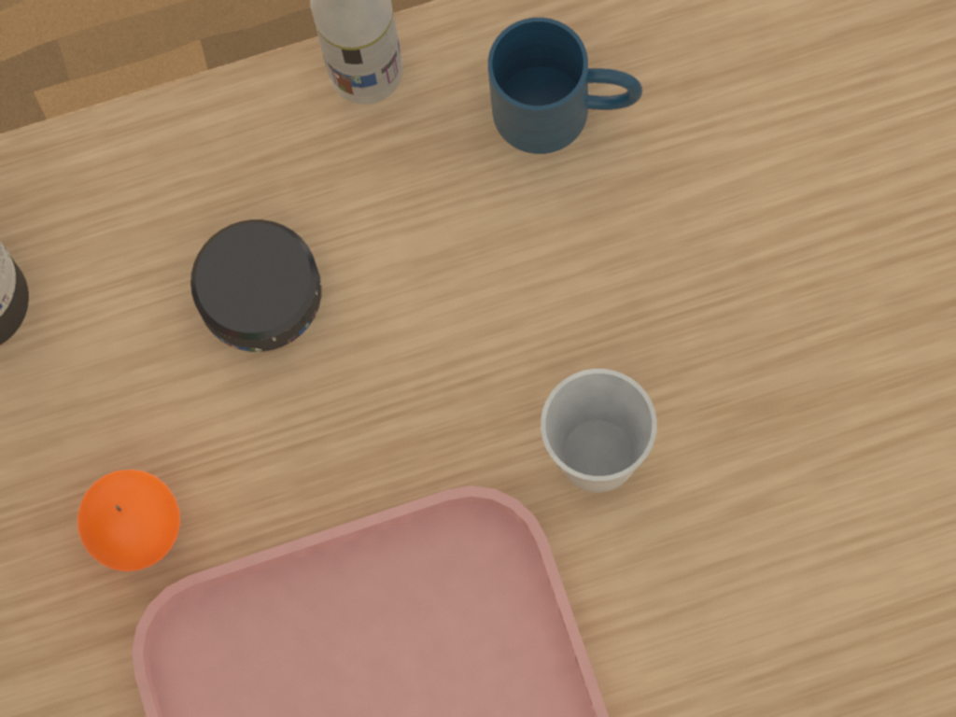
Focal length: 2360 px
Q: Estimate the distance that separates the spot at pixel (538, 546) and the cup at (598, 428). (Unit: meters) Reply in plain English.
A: The 3D distance between the spot at pixel (538, 546) and the cup at (598, 428) comes to 0.1 meters.
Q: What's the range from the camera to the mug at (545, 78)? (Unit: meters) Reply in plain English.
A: From the viewpoint of this photo, the mug at (545, 78) is 1.6 meters away.
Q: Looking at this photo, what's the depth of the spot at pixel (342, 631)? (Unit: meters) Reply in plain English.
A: By my estimate, the spot at pixel (342, 631) is 1.5 meters from the camera.
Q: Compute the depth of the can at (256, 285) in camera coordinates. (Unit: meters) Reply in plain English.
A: The can at (256, 285) lies at roughly 1.6 meters from the camera.
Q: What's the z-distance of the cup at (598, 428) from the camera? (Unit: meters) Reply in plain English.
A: Looking through the camera, the cup at (598, 428) is about 1.6 meters away.
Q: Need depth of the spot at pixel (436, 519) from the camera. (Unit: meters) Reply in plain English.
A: In this image, the depth of the spot at pixel (436, 519) is roughly 1.5 meters.
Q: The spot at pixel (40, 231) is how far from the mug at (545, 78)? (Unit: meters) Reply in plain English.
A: Straight-line distance, the mug at (545, 78) to the spot at pixel (40, 231): 0.4 meters.
